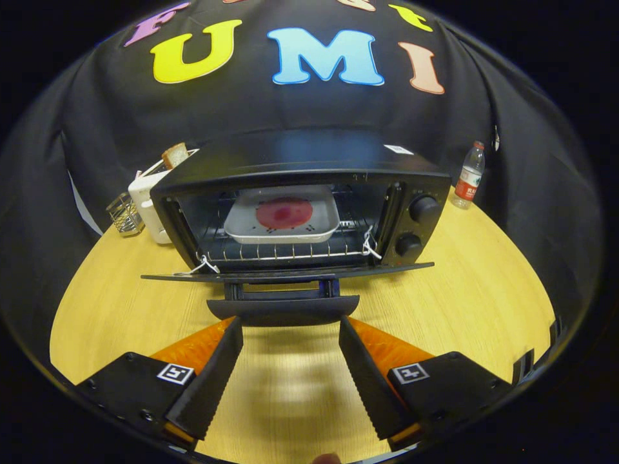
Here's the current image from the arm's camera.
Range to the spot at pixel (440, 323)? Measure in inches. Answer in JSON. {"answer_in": 8.6}
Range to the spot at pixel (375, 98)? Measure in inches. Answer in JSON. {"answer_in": 20.5}
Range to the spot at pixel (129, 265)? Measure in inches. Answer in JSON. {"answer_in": 11.4}
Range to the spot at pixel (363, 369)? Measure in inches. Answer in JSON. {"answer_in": 3.2}
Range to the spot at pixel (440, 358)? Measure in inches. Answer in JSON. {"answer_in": 2.5}
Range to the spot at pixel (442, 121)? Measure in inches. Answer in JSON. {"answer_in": 22.5}
